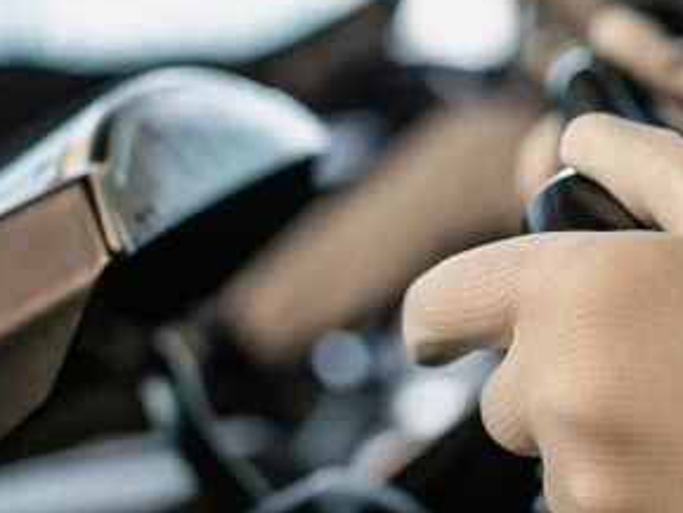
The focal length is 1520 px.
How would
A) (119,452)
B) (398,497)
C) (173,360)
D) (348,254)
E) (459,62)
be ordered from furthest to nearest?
(459,62)
(348,254)
(119,452)
(173,360)
(398,497)

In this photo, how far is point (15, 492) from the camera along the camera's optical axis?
37.5 inches

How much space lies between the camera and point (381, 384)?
1.86 meters

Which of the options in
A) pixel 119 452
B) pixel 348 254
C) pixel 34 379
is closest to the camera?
pixel 34 379

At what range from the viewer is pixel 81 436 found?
2.24 ft

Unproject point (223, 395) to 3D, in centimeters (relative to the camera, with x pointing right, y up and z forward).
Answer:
(-12, -14, 158)

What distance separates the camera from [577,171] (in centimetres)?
41

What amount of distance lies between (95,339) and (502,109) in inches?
38.0

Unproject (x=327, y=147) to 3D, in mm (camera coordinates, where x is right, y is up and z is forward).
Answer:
(-6, 47, 657)

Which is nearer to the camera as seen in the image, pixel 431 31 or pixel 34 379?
pixel 34 379

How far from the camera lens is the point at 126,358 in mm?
641

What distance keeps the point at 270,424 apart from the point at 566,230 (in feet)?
3.90

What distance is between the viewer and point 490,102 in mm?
1544

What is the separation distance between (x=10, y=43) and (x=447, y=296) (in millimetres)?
3150

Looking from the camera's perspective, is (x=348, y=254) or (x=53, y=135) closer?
(x=53, y=135)

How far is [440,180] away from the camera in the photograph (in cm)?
145

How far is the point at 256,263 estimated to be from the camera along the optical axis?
1.62 metres

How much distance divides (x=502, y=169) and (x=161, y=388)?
2.60 feet

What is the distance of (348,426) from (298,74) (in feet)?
2.31

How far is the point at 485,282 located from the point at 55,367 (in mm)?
134

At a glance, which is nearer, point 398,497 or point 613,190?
point 613,190

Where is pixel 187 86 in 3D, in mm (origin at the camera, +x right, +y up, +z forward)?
(-57, 64, 579)

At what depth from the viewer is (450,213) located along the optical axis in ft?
4.69
